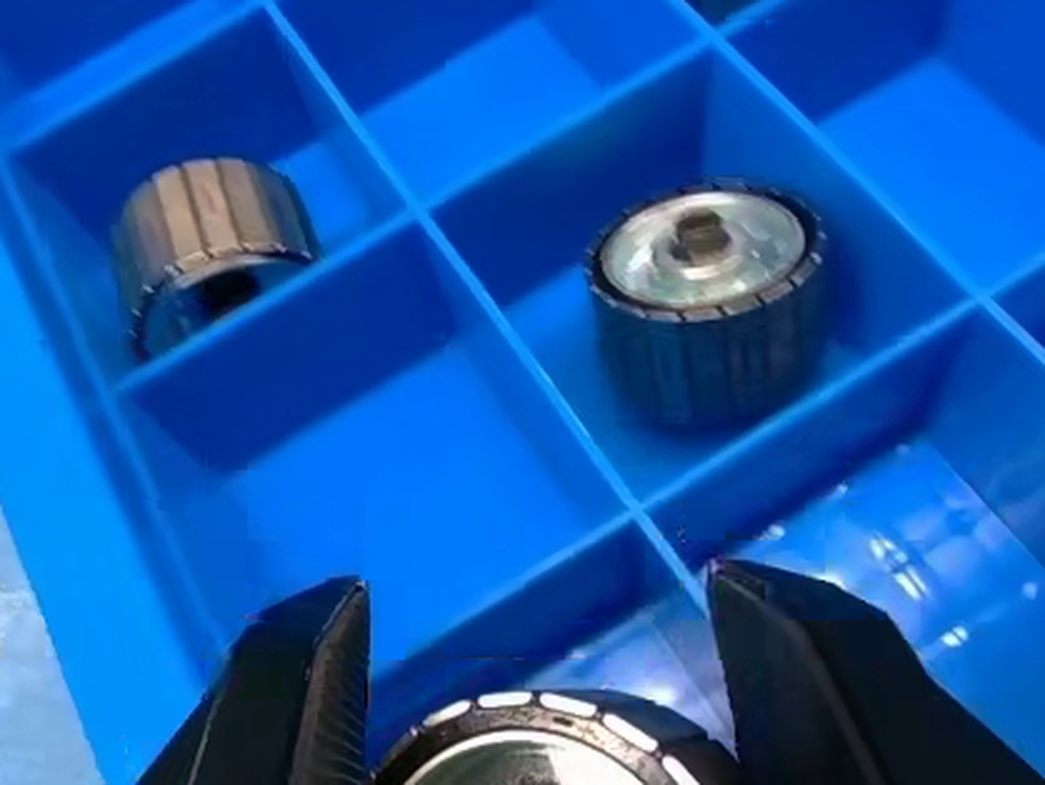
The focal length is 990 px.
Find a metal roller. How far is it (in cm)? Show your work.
Pixel: (208, 233)
Opposite edges: (122, 284), (290, 186)
Apparent span = √((290 − 122)² + (284 − 186)²) = 194 px
Physical span ≈ 3.2 cm
Distance = focal length × physical span ÷ apparent span = 990 × 3.2 ÷ 194 = 16.3 cm
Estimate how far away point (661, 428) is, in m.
0.157
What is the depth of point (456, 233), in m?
0.154
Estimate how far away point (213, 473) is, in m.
0.164
